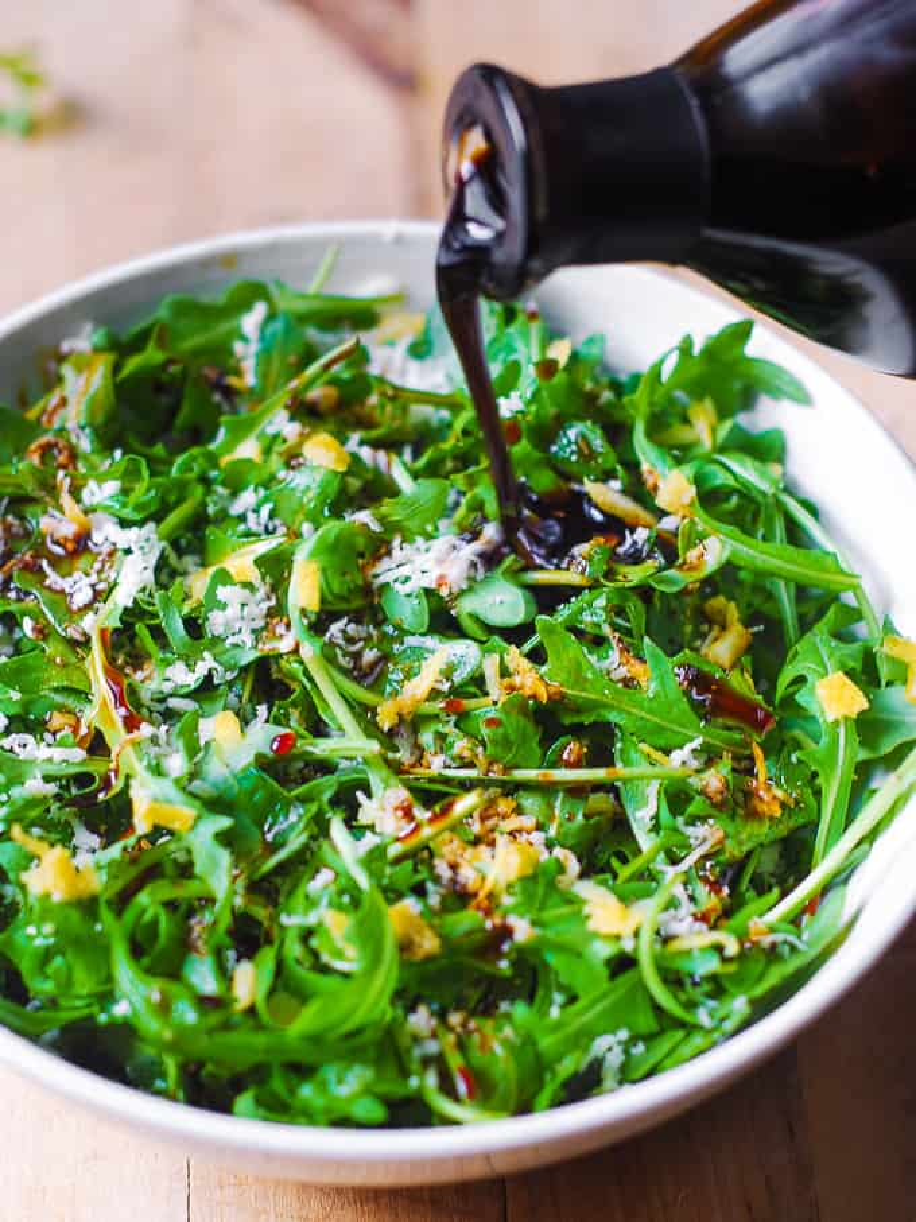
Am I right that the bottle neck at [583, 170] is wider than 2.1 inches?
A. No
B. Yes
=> A. No
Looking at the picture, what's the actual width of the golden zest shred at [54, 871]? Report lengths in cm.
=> 1.1 centimeters
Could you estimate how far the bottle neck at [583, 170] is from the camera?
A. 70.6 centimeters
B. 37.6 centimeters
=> B. 37.6 centimeters
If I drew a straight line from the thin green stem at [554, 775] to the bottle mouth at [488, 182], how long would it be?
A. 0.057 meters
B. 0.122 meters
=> B. 0.122 meters
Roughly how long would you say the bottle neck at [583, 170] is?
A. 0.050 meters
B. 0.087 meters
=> A. 0.050 meters
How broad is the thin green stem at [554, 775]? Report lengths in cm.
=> 0.3 centimeters
